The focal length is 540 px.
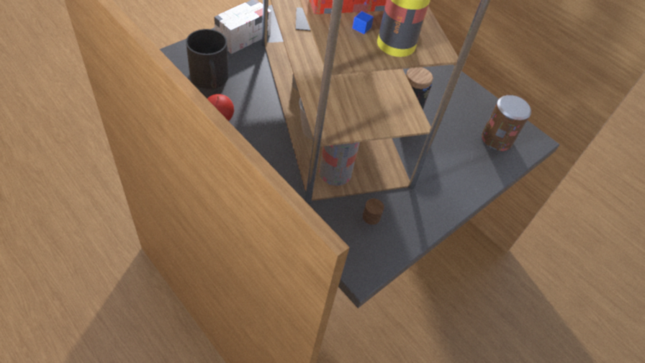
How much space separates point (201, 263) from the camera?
125.6cm

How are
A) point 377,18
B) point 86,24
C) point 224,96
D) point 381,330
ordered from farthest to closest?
point 381,330, point 224,96, point 86,24, point 377,18

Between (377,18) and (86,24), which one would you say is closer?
(377,18)

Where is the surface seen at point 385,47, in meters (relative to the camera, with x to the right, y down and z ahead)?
(0.100, -0.213, 0.853)

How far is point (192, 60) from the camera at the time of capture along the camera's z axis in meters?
1.192

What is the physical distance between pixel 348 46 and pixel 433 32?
0.159 m

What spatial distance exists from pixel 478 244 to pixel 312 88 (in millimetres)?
1223

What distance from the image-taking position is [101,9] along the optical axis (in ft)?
3.029

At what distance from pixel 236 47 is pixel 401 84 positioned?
46.9 centimetres

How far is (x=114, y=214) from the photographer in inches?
75.68

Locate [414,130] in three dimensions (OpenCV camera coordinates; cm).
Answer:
(17.0, -9.5, 99.6)

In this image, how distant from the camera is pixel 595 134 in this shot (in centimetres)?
148.7

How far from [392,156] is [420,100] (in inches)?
5.61

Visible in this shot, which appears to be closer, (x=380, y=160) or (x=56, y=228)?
(x=380, y=160)

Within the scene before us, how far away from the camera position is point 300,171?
112.0cm

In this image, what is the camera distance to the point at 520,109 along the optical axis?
115.3 centimetres

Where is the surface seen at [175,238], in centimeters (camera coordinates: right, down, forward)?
(-37.0, 14.4, 135.2)

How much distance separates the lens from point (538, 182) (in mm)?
1726

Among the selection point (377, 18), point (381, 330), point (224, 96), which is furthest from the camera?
point (381, 330)

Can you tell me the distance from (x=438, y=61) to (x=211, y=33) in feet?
1.933

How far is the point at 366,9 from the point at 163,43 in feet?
5.976

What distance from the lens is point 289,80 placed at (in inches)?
50.60

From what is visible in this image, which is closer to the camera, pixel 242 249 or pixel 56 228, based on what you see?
pixel 242 249
